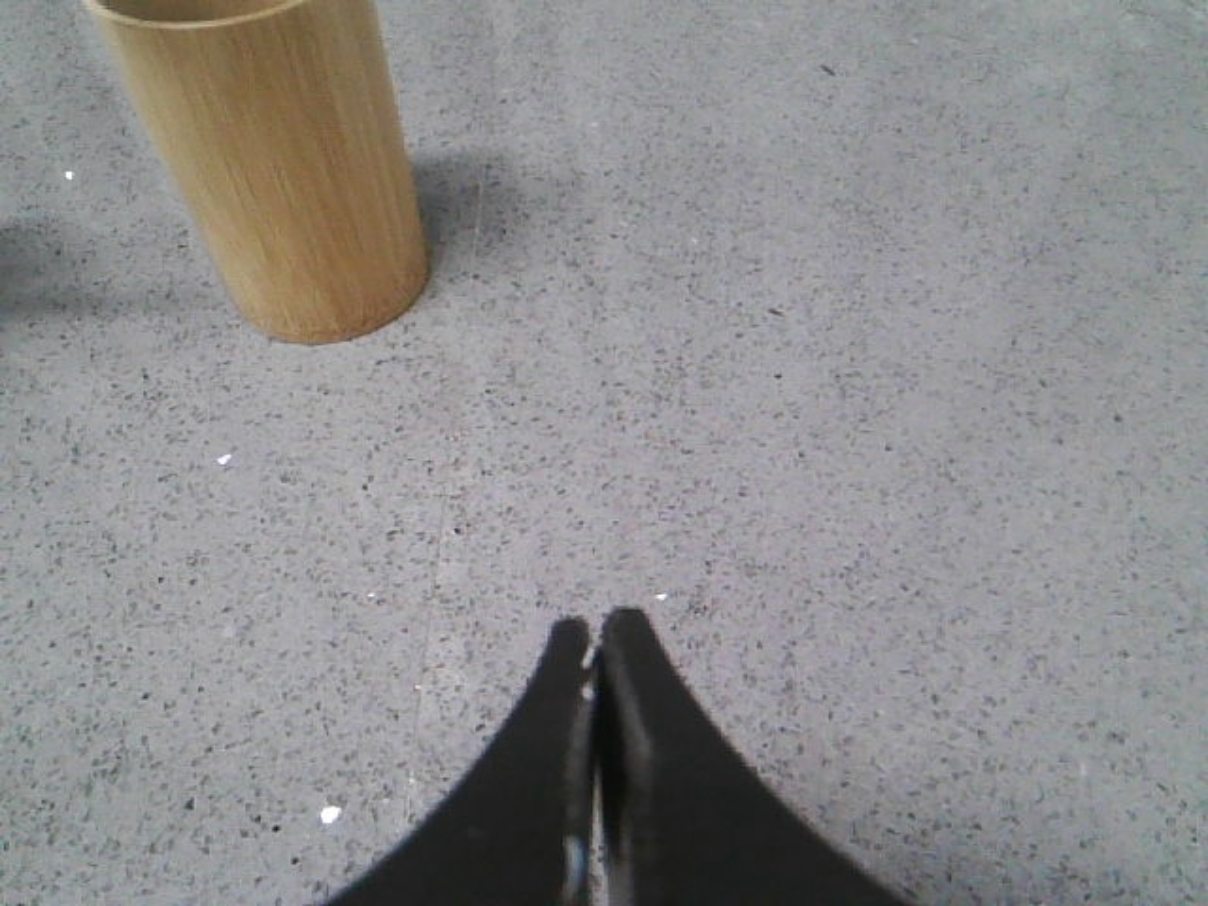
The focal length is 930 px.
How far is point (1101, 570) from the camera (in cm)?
29.3
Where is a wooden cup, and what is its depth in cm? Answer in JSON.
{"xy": [261, 95], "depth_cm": 27.5}
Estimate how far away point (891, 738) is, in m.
0.263
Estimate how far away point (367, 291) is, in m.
0.347
